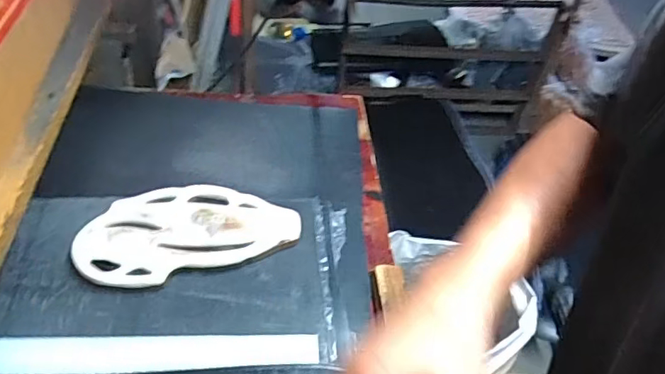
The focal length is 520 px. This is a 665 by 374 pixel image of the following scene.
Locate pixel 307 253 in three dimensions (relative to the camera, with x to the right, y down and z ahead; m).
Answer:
(-0.030, 0.079, 0.615)

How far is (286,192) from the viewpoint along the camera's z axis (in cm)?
67.8

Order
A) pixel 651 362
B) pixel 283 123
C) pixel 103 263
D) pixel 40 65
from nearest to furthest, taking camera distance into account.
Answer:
pixel 651 362, pixel 103 263, pixel 40 65, pixel 283 123

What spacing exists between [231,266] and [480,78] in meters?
1.725

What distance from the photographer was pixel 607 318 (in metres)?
0.282

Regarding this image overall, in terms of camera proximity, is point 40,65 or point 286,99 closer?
point 40,65

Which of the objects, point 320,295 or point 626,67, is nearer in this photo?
point 626,67

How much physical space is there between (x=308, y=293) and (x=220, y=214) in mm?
139

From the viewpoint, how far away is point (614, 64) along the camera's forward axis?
1.309 feet

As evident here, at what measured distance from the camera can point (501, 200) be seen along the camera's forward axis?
1.180 feet

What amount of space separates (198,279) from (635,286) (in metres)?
0.428

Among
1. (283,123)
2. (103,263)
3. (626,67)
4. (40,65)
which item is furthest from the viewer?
(283,123)

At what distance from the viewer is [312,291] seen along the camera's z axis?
576 millimetres

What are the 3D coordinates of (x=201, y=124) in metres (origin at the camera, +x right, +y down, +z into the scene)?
(-0.192, -0.092, 0.766)

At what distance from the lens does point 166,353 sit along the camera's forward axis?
480 millimetres

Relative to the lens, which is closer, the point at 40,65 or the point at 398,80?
the point at 40,65

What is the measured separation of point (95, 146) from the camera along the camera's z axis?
0.685 metres

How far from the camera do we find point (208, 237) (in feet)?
1.917

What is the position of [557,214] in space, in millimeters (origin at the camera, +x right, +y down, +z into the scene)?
(150, 18, 347)

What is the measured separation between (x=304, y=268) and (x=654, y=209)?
0.401 metres

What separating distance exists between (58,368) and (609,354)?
0.437 meters

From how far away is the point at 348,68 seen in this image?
79.09 inches

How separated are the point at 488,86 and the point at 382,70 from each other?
0.443 meters
